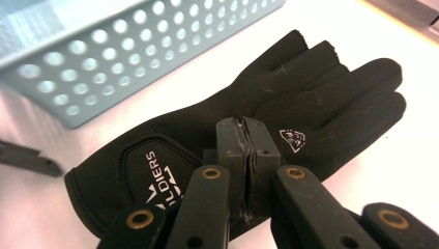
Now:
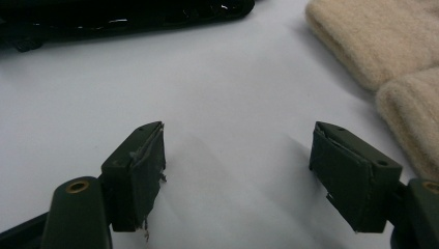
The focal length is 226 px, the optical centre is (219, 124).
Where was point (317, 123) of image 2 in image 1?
on the gripper
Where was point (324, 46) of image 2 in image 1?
out of view
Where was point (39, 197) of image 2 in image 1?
out of view
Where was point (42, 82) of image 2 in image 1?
out of view
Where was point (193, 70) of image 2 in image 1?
out of view
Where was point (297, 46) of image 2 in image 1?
out of view
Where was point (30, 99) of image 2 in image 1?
out of view
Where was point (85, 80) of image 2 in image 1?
out of view
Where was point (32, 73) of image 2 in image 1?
out of view
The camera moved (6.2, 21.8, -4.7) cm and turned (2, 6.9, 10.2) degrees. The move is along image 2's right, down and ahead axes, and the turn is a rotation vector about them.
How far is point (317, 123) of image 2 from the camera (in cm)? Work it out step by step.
Match in image 1: it moves with the camera, so can't triangulate
Estimated depth ≈ 9.2 cm
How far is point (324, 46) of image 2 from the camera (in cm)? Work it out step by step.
Match in image 1: out of view, so can't triangulate
Estimated depth ≈ 14.6 cm
